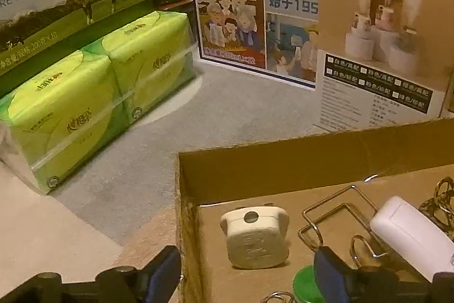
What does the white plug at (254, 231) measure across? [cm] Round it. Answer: Approximately 4 cm.
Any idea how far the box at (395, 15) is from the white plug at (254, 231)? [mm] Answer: Approximately 203 mm.
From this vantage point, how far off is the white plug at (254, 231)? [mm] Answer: Approximately 224 mm.
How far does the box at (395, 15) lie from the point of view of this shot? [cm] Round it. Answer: Approximately 25 cm.
